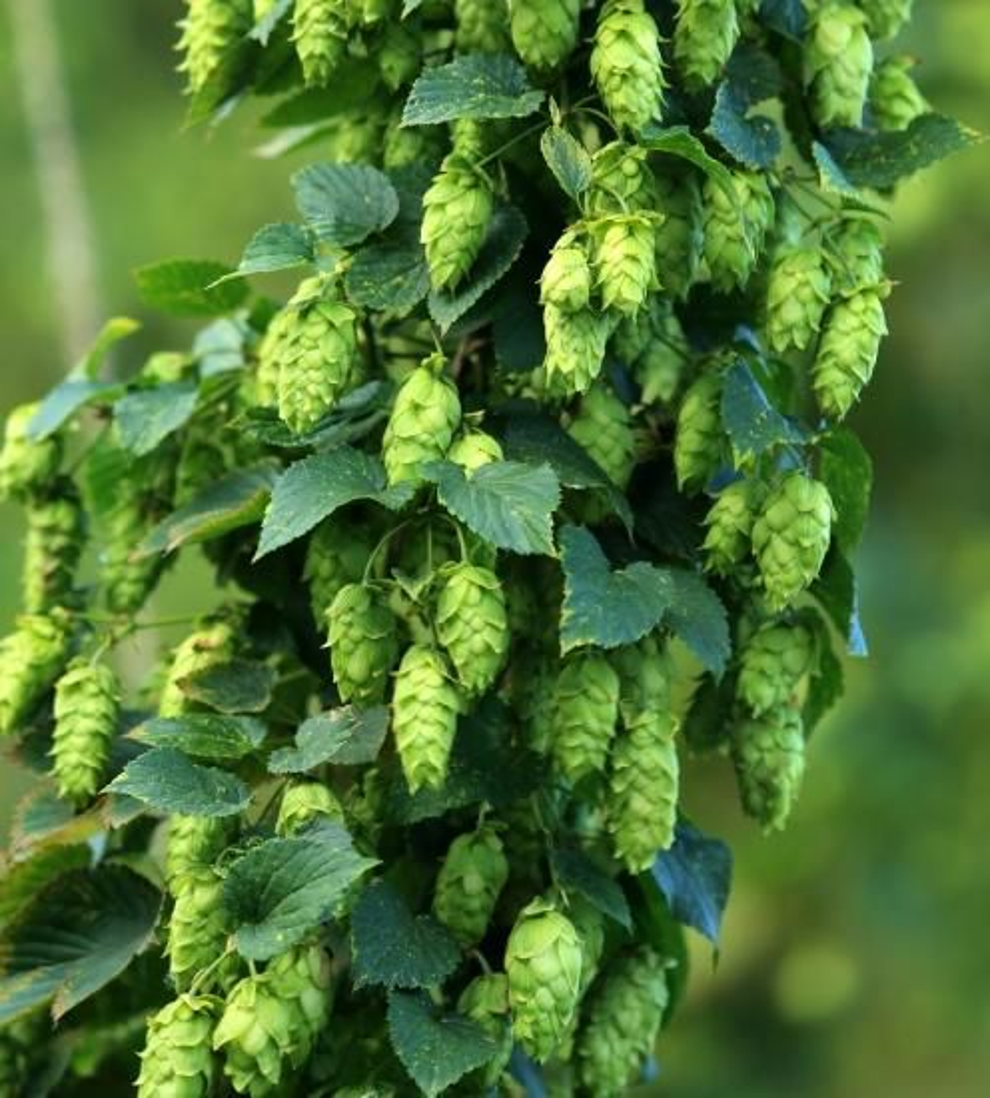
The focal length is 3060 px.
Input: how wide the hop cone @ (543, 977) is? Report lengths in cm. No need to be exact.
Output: Best guess: 2 centimeters.
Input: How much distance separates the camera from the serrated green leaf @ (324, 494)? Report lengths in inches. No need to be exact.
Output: The depth is 33 inches.
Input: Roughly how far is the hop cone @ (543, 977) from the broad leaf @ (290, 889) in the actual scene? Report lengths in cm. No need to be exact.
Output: 7 centimeters
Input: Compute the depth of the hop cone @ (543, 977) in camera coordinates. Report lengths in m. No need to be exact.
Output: Maybe 0.85 meters.
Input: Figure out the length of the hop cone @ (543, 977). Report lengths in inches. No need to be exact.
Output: Somewhere around 2 inches.
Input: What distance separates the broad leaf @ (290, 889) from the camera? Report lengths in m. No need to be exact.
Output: Its depth is about 0.84 meters.
